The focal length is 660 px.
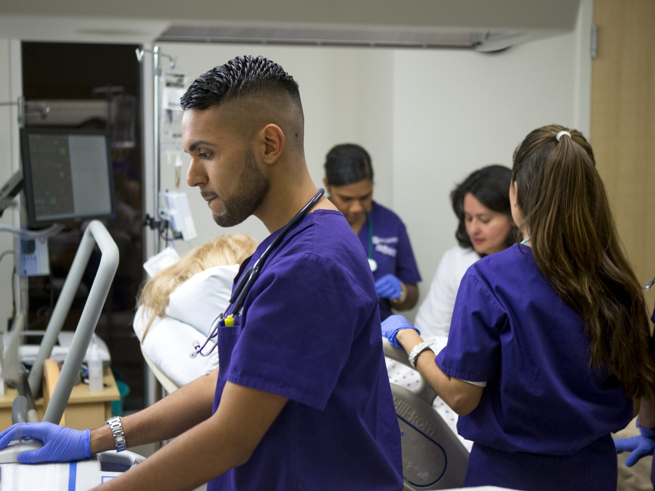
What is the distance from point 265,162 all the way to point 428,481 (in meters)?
1.00

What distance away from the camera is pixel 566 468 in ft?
4.65

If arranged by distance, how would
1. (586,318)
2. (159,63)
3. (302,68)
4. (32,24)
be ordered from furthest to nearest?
(302,68)
(159,63)
(586,318)
(32,24)

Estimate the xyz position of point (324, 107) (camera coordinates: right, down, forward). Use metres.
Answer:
(-0.01, -0.80, 3.84)

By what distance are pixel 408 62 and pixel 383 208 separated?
765mm

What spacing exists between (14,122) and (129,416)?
8.37ft

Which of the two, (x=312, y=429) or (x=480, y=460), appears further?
(x=480, y=460)

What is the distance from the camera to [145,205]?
3667mm

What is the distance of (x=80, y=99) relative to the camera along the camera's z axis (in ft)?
11.7

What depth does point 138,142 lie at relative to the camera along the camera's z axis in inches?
143

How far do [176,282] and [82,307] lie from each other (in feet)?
5.73

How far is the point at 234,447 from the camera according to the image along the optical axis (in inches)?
37.3

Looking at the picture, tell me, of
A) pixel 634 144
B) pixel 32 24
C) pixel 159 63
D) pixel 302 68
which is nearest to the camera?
pixel 32 24

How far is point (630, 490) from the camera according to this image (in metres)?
2.01

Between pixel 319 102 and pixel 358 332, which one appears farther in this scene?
pixel 319 102

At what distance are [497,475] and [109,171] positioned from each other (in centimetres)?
203

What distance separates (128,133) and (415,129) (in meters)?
1.54

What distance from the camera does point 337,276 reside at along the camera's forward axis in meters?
0.99

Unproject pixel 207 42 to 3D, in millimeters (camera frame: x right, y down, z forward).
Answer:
(-352, -596, 1963)

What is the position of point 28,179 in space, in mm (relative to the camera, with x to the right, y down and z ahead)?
(-1057, -233, 2353)

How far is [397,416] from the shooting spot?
161 centimetres

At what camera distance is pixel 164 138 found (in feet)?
8.89

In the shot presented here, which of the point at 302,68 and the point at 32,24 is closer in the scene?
the point at 32,24
